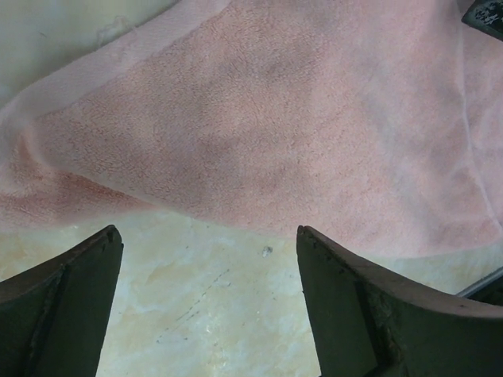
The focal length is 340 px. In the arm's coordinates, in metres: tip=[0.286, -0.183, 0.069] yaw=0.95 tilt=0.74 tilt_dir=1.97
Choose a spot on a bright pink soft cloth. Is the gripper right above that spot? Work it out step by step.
Bright pink soft cloth: at (268, 115)
Where the gripper would land: (166, 201)
Error right in the image ≈ 0.068 m
Error up in the image ≈ 0.047 m
Image right, in the arm's axes = (cos(yaw), sin(yaw)) = (cos(0.95), sin(0.95)) = (0.582, 0.813)
Image up, in the arm's axes = (-sin(yaw), cos(yaw)) = (-0.813, 0.582)
Move = error right × image right + error up × image up = 0.068 × (0.582, 0.813) + 0.047 × (-0.813, 0.582) = (0.001, 0.083) m
Goal = tip + move = (0.286, -0.183) + (0.001, 0.083) = (0.287, -0.100) m
Length of the move = √(0.001² + 0.083²) = 0.083 m
Lined up (within 0.02 m)? 0.083 ≥ 0.02, so no
